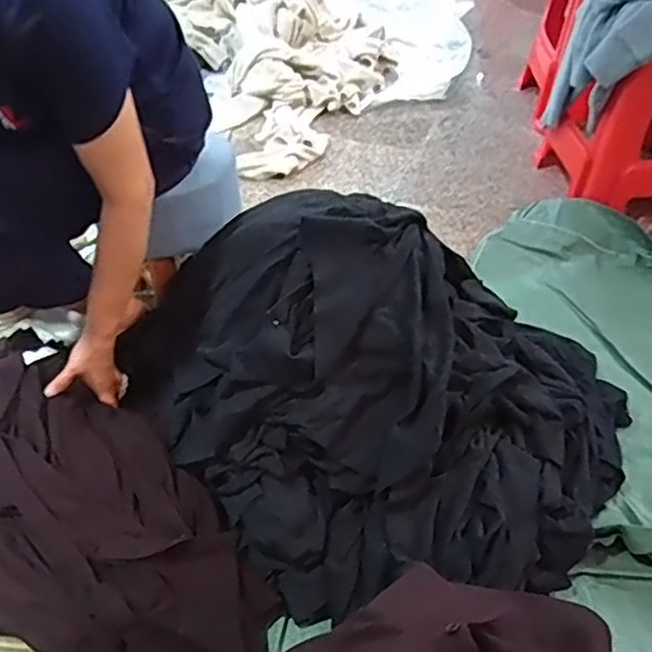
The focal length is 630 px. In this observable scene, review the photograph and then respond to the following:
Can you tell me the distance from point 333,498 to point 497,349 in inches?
14.50

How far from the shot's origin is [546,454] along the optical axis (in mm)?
934

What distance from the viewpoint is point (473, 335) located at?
3.380 feet

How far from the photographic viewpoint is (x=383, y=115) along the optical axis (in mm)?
2012

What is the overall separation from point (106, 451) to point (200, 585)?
0.24m

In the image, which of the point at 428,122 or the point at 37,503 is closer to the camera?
the point at 37,503

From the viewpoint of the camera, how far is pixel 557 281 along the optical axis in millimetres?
1401

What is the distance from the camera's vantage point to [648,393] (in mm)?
1174

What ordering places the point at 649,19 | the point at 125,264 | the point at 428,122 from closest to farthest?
the point at 125,264, the point at 649,19, the point at 428,122

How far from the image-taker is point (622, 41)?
4.357 feet

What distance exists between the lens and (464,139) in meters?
1.92

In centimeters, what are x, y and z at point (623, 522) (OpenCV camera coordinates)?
(47.1, 31.0, 94.8)

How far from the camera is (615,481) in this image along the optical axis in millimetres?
1002

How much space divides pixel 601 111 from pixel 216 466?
117.0 centimetres

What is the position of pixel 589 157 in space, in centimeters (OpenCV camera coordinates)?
(61.7, -38.6, 151.2)

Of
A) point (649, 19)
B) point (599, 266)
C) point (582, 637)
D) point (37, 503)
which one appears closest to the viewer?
point (582, 637)

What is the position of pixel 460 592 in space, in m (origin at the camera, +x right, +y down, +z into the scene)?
(0.113, 0.224, 0.503)

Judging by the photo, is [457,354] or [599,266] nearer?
[457,354]

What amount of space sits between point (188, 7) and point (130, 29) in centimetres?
158.7

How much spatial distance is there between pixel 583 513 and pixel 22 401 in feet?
2.85

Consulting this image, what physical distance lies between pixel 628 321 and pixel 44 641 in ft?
4.02

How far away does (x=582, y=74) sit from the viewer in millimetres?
1430

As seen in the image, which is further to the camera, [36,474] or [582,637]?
[36,474]
